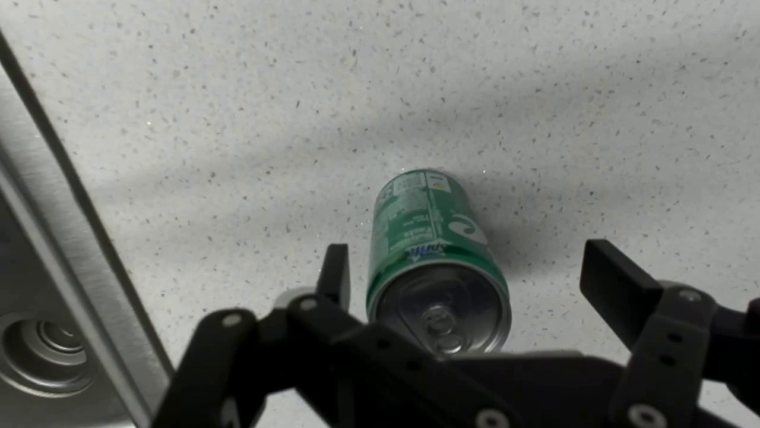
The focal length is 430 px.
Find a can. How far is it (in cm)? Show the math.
Pixel: (436, 290)
Opposite edges: (370, 261), (495, 261)
Span in pixels = 495 - 370 = 125 px
Actual span ≈ 5.0 cm
Distance = focal length * actual span / span in pixels = 430 * 5.0 / 125 = 17.2 cm
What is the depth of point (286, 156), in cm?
24.3
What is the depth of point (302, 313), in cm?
10.8
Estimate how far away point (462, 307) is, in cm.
16.4
